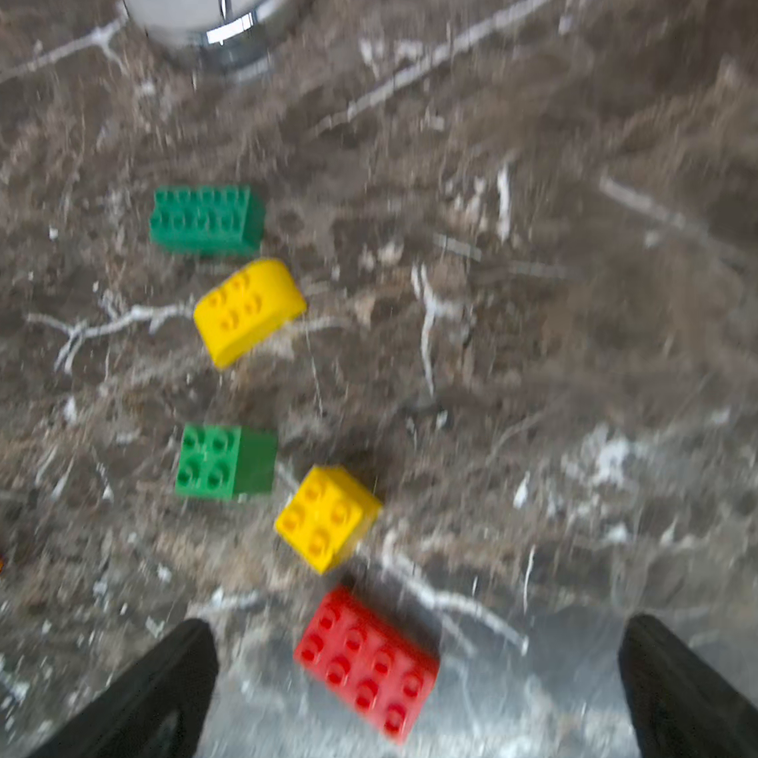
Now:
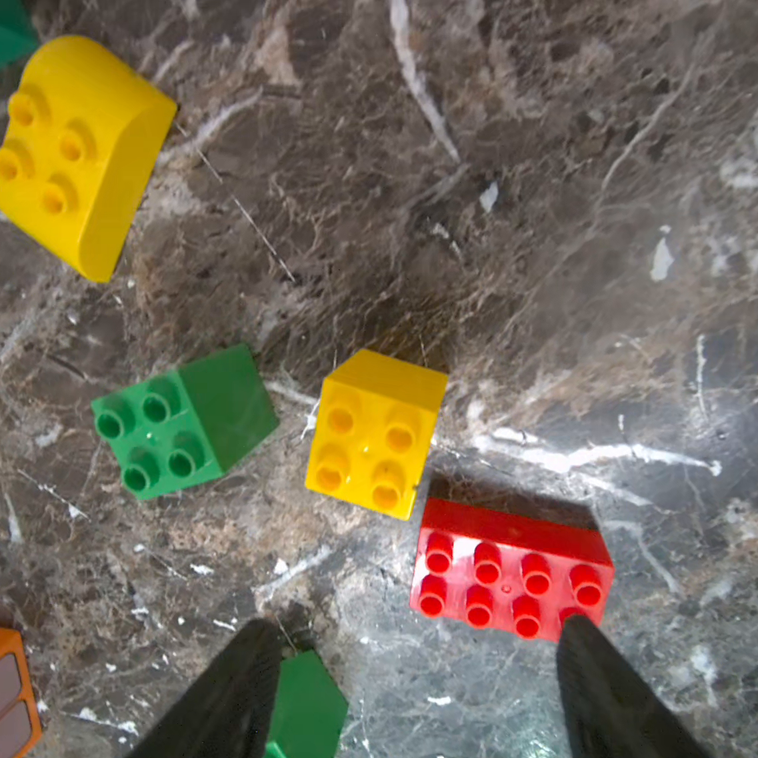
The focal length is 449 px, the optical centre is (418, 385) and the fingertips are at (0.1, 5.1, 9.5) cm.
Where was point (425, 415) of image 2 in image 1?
[355, 509]
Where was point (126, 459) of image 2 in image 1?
[183, 462]
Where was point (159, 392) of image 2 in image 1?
[225, 436]
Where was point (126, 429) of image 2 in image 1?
[198, 445]
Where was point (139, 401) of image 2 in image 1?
[211, 435]
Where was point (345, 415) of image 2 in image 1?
[314, 492]
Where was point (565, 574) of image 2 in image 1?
[402, 672]
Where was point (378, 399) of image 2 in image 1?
[335, 490]
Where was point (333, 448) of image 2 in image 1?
[298, 507]
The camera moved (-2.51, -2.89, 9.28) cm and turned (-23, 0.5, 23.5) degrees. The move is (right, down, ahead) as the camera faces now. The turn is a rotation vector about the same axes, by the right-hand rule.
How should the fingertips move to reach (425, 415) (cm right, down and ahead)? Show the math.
Match in image 1: (355, 509)
Lens distortion: small, but non-square pixels can throw off triangulation
Depth: about 11.9 cm
Right of the camera = (x - centre x) * depth / focal length = (425 - 418) * 11.9 / 449 = 0.2 cm
Down from the camera = (y - centre y) * depth / focal length = (415 - 385) * 11.9 / 449 = 0.8 cm
Offset = (right, down, depth) - fingertips = (0.2, 0.8, 11.9) - (0.1, 5.1, 9.5) = (0.1, -4.3, 2.4) cm
Between the fingers? no
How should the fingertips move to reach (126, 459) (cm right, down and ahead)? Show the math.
Match in image 1: (183, 462)
Lens distortion: small
Corrected for the turn = (183, 462) rotated by (23, -0.5, -23.5) degrees = (198, 372)
Disparity in y = 372 - 459 = -87 px
Pixels from centre = 372 - 385 = -13 px
Depth = (focal length * move down - pixels from centre * move ahead) / disparity = (449 * (-2.89) - (-13) * 9.28) / (-87) = (-1297.61 - (-120.64)) / (-87) = -1176.97 / (-87) = 13.5 cm
Right of the camera: about -8.8 cm
Down from the camera: about 2.1 cm
Offset = (right, down, depth) - fingertips = (-8.8, 2.1, 13.5) - (0.1, 5.1, 9.5) = (-8.9, -3.0, 4.0) cm
Between the fingers? no
